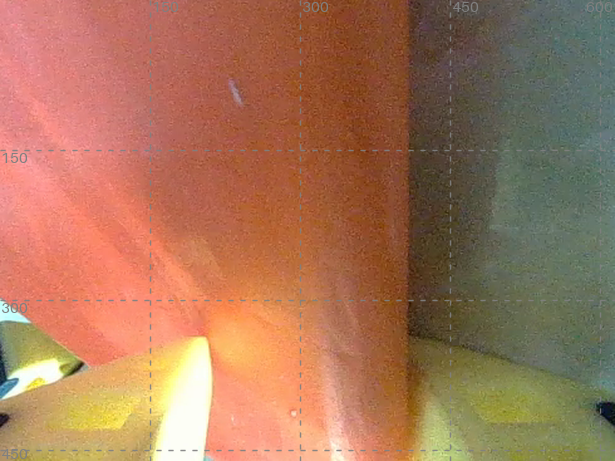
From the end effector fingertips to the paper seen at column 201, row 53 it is 0.059 m.
